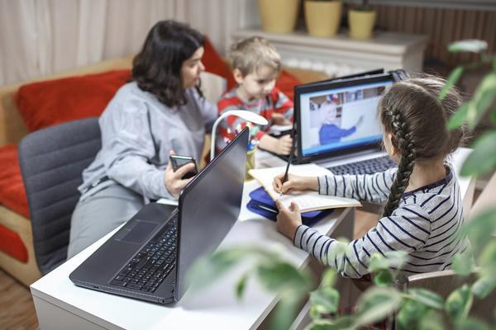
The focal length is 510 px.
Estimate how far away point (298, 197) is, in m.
1.52
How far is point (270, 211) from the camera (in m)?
1.47
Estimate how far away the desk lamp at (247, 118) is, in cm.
141.3
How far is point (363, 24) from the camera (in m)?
3.27
